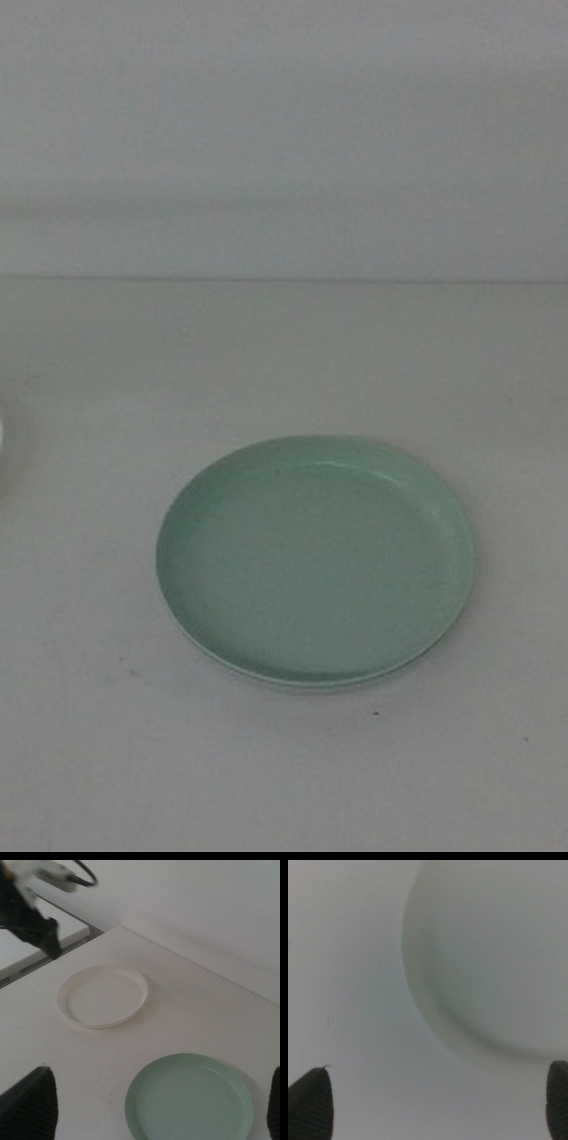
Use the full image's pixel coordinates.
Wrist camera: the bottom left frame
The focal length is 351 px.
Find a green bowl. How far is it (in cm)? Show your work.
Location: (190, 1098)
Endpoints: (126, 1096), (251, 1096)
Size in the image = 251 − 126 = 125 px
Physical size ≈ 18.5 cm
Depth = focal length × physical size ÷ size in the image = 351 × 18.5 ÷ 125 = 51.9 cm
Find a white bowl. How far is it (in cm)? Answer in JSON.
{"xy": [102, 996], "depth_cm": 71.5}
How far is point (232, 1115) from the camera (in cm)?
51.1
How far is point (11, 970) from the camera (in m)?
0.818
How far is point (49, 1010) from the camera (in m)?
0.697
